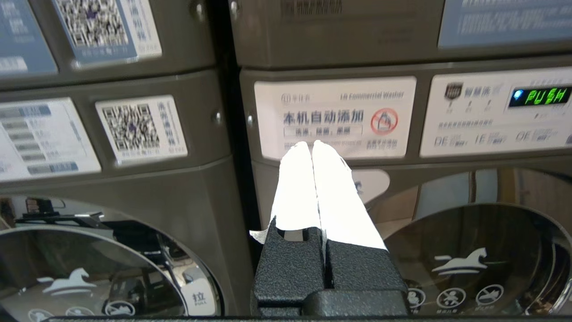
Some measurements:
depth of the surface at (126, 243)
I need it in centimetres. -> 49.2 cm
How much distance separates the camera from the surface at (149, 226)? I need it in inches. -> 18.6 in
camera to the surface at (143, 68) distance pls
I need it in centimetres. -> 35.4 cm
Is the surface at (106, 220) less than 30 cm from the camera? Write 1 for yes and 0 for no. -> 0
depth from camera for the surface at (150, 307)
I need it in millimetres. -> 575 mm
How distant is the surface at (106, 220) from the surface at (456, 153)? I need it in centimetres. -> 52.4 cm
